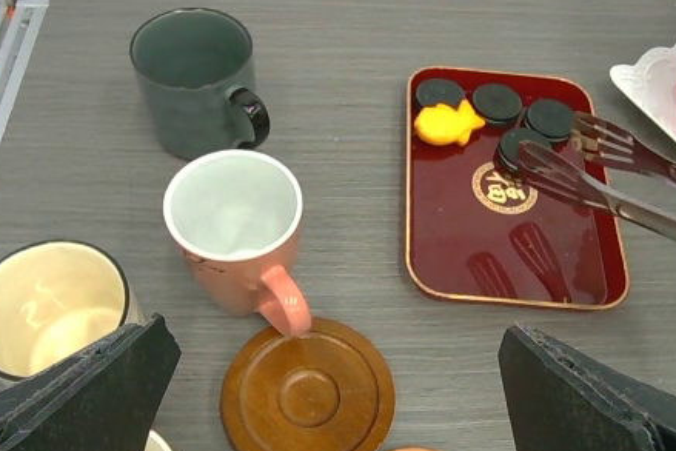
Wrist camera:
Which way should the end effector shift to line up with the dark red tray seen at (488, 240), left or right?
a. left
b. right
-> b
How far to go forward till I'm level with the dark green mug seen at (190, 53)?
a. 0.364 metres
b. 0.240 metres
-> a
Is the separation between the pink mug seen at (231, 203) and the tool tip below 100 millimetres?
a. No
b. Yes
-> a
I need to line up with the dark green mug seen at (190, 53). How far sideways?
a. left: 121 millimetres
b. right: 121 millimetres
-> a
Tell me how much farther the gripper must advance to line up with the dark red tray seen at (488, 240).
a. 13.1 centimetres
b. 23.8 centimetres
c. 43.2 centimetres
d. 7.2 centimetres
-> b
